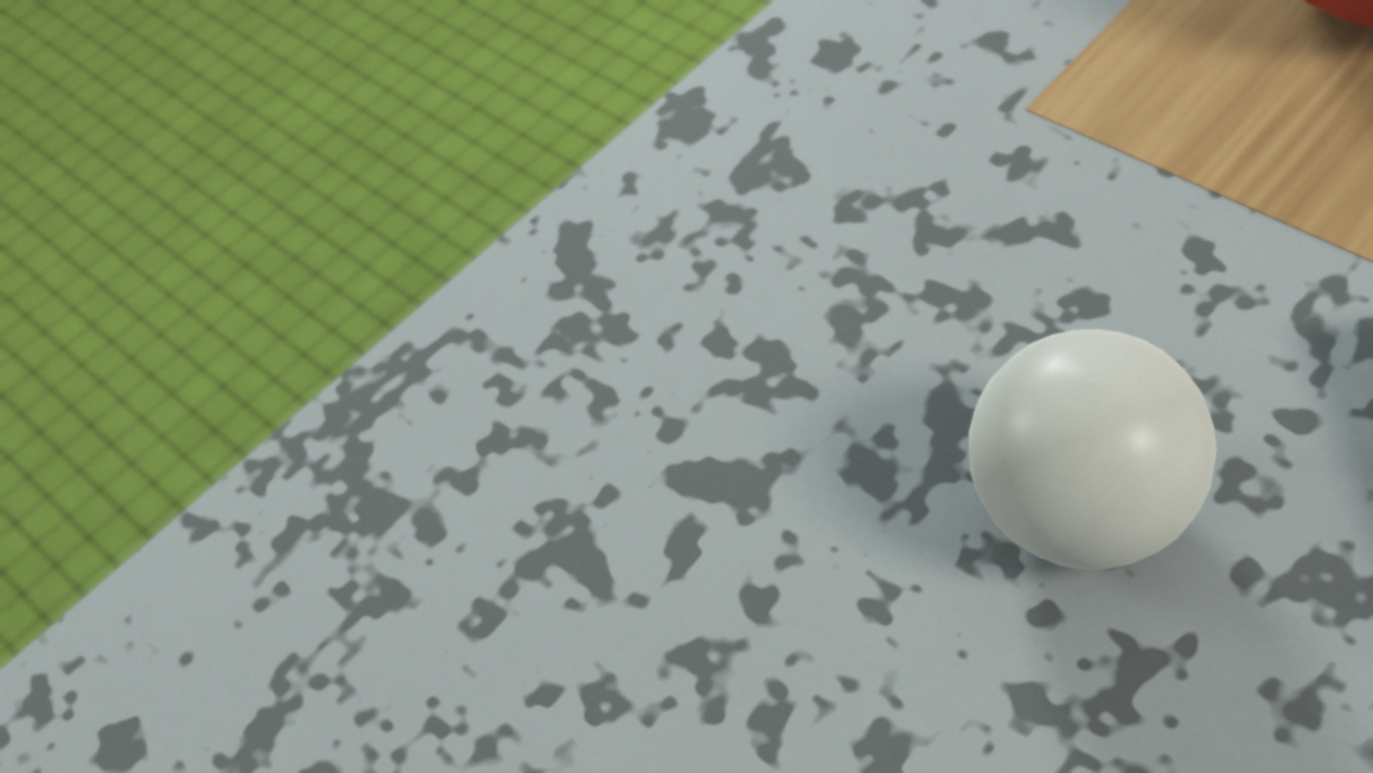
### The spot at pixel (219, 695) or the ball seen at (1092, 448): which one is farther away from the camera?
the spot at pixel (219, 695)

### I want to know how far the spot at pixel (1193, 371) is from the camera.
approx. 29.3 cm

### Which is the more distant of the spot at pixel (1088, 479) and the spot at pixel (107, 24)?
the spot at pixel (107, 24)

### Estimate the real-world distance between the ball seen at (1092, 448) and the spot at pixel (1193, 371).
approx. 5.9 cm

